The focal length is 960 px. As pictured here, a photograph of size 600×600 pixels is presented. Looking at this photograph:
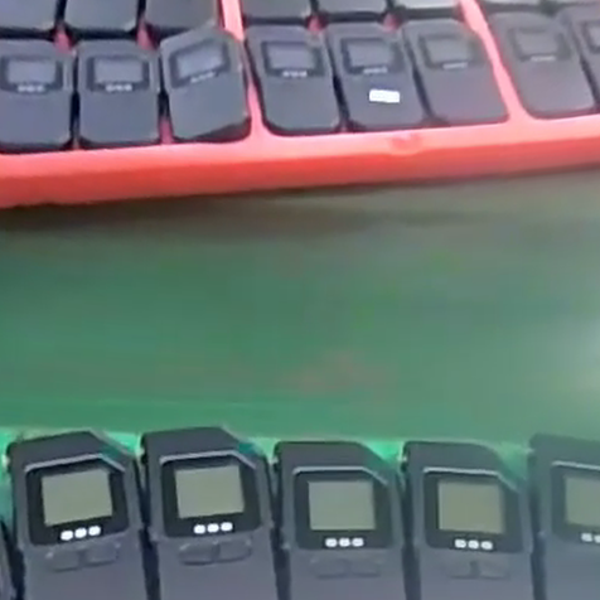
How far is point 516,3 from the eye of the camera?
77.7 cm

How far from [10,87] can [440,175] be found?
296 mm

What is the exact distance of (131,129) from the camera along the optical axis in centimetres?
65.0

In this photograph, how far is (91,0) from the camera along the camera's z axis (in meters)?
0.74

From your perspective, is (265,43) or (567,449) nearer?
(567,449)

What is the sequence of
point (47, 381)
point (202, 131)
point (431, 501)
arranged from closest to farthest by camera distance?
1. point (431, 501)
2. point (202, 131)
3. point (47, 381)

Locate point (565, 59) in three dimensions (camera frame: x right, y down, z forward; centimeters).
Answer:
(19.4, -17.4, 72.1)

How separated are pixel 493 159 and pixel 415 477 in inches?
11.29

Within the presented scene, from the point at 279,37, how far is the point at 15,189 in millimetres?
228

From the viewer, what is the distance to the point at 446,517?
44.0 cm

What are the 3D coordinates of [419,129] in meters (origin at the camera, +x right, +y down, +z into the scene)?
(0.082, -0.115, 0.669)

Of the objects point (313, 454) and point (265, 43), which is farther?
point (265, 43)

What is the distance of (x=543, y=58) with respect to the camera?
2.363ft

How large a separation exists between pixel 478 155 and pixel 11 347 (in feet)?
1.28

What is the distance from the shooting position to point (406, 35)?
2.402 ft

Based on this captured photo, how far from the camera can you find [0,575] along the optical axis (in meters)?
0.41

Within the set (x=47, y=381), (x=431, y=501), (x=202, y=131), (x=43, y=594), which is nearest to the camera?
(x=43, y=594)

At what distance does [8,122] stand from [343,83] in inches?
9.04

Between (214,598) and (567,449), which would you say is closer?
(214,598)

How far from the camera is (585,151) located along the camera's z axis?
67.1cm

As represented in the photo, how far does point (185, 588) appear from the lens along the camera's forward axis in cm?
40.9

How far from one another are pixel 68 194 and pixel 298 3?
0.823 ft

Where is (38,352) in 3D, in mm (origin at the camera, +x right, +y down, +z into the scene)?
(-209, 43, 767)
